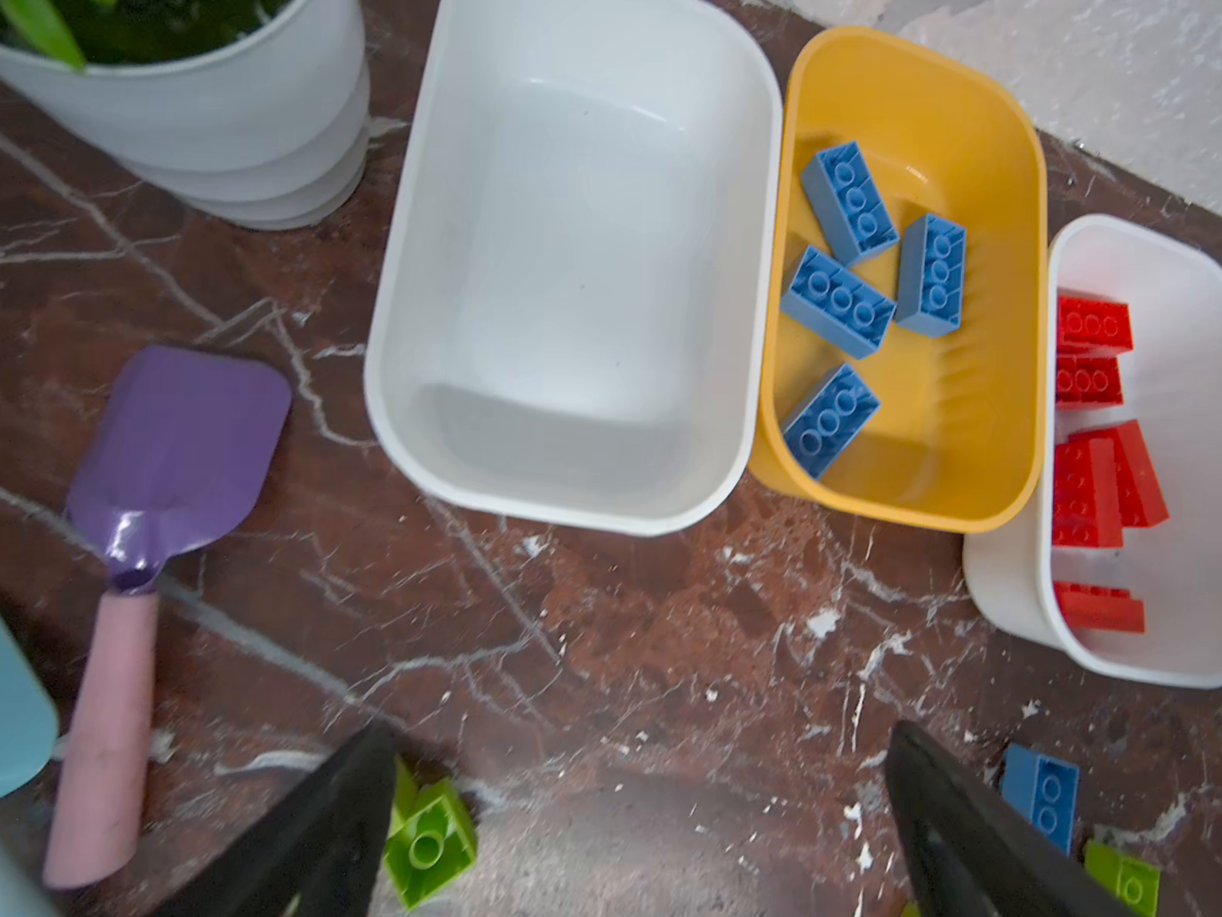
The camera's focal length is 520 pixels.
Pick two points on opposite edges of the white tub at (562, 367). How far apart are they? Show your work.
Physical span ~ 16.4 cm
Edges: (392, 227), (767, 281)
Apparent span = sqrt((767 - 392)**2 + (281 - 227)**2) = 379 px
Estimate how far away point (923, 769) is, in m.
0.081
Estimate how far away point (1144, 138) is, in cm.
41.2
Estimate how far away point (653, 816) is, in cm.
26.9
